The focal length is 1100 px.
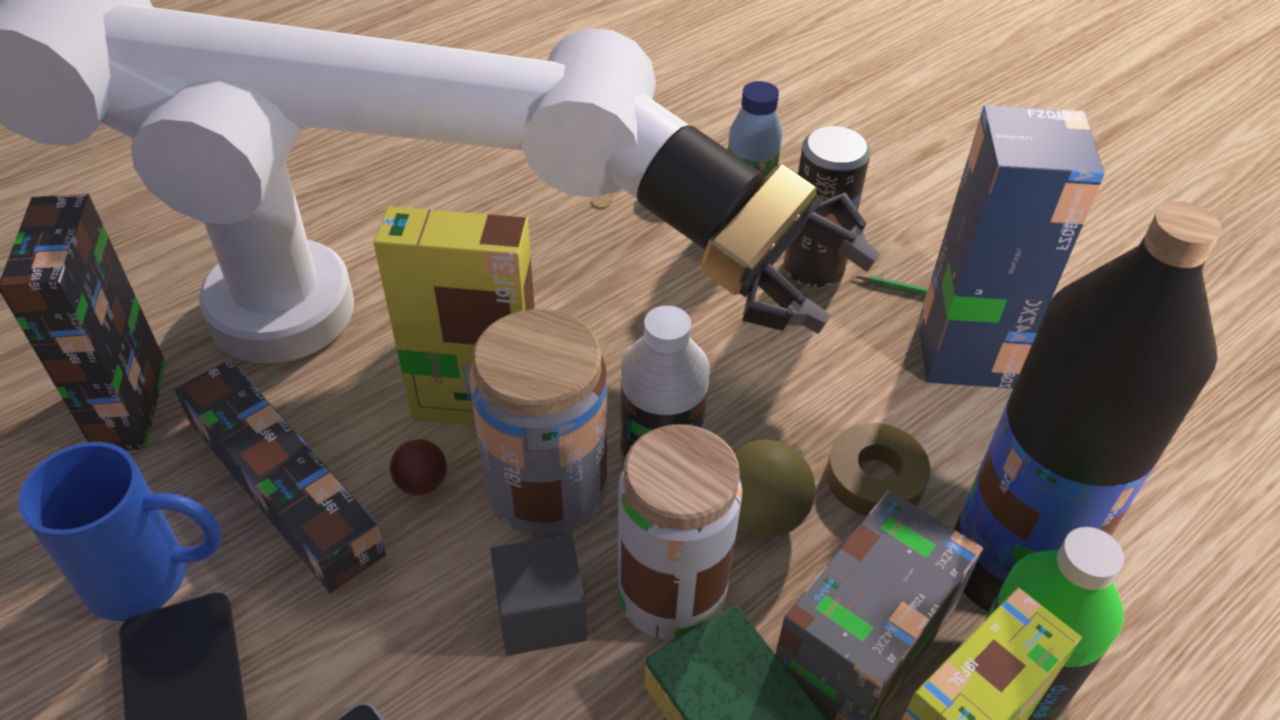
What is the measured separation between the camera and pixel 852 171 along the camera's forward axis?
837mm

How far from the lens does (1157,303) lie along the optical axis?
0.537 m

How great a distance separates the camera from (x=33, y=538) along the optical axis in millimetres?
755

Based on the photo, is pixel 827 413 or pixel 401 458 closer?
pixel 401 458

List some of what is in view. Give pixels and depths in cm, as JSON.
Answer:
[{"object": "jar", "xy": [676, 529], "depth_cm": 61.5}, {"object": "box", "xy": [282, 475], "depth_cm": 74.4}]

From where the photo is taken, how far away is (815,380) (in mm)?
864

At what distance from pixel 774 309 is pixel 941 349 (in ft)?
0.496

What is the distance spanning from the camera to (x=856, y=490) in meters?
0.772

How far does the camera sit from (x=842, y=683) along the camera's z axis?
2.087 feet

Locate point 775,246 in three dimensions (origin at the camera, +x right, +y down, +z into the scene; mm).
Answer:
(99, -83, 801)

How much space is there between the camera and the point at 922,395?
0.856m

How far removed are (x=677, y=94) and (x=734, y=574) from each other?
0.558 meters

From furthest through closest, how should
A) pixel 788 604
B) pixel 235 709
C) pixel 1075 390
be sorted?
pixel 788 604, pixel 235 709, pixel 1075 390

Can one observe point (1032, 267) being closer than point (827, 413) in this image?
Yes

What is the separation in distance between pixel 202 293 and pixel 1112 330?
66.4cm

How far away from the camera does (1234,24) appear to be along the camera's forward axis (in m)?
1.226

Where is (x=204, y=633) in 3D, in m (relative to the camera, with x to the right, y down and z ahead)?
(-0.278, 0.175, 0.701)

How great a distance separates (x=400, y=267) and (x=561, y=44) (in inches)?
9.68
